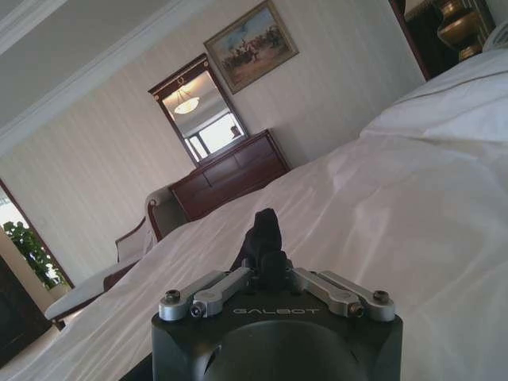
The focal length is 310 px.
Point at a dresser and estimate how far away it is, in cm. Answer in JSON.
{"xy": [244, 170], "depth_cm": 300.9}
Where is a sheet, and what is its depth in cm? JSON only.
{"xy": [401, 212], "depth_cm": 43.7}
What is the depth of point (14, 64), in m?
2.736
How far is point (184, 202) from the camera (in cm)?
316.5
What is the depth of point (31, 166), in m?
3.822
